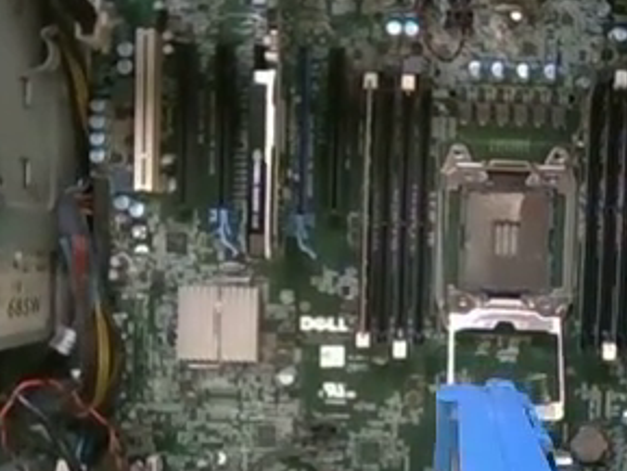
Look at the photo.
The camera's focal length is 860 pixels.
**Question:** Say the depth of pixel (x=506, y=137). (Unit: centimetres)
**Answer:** 48.0

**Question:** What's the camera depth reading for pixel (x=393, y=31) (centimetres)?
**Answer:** 48.0

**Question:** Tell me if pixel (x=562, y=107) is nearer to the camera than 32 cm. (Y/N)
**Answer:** N.

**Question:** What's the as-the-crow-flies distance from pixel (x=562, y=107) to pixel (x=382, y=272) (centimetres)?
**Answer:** 13.7

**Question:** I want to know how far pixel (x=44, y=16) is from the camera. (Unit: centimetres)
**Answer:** 46.7

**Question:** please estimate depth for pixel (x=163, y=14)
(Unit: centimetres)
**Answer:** 49.8

